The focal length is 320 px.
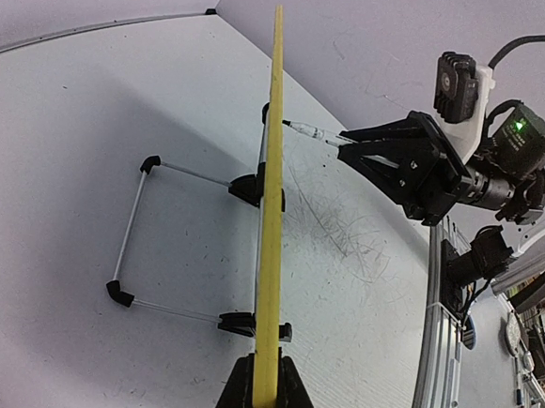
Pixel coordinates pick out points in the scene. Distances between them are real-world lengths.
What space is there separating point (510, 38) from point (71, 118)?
0.750 meters

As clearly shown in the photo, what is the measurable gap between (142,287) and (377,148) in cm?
22.9

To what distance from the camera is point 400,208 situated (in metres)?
0.630

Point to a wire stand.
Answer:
[130,226]

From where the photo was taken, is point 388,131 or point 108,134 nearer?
point 388,131

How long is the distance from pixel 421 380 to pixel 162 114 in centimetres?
50.8

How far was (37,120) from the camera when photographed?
10.33 inches

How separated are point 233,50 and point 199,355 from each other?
0.554 m

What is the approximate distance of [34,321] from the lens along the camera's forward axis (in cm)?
18.0

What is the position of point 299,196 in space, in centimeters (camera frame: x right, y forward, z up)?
(3.7, 44.4, 1.0)

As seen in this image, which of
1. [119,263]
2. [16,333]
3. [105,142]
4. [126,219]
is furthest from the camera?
[105,142]

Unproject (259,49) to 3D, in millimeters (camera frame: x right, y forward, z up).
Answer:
(-28, 673, 354)

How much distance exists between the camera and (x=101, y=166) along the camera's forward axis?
0.942ft

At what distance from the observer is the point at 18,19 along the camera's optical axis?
284mm

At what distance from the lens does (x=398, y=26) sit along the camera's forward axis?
550mm

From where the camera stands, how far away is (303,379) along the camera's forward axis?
288mm

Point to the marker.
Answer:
[307,131]

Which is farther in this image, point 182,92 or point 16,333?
point 182,92

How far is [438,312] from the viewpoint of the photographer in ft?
1.569
